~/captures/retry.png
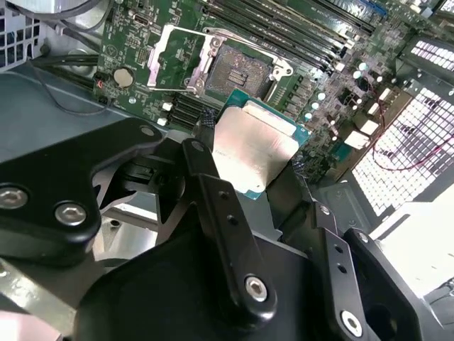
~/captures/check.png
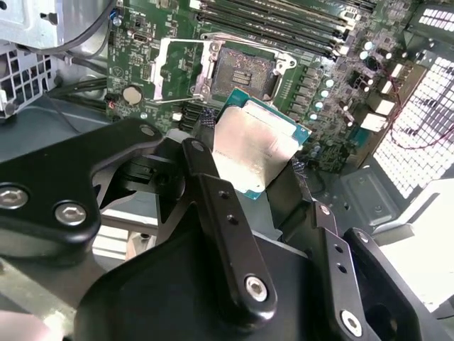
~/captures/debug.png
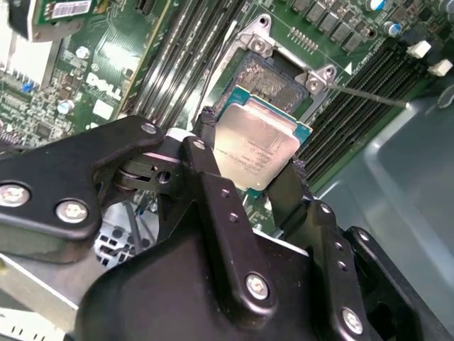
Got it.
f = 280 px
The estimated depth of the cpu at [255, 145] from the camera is 14.8 cm.
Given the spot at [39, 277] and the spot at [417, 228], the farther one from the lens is the spot at [417, 228].
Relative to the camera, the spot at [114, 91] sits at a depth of 20.7 cm.
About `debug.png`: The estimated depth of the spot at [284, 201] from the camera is 13.9 cm.
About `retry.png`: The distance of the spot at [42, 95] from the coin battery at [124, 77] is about 8.6 cm.
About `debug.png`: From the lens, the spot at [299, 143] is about 14.8 cm away.
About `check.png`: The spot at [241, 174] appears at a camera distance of 15.3 cm.
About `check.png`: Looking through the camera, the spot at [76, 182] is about 6.9 cm away.
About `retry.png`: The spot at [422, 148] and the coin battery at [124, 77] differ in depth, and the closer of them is the spot at [422, 148].
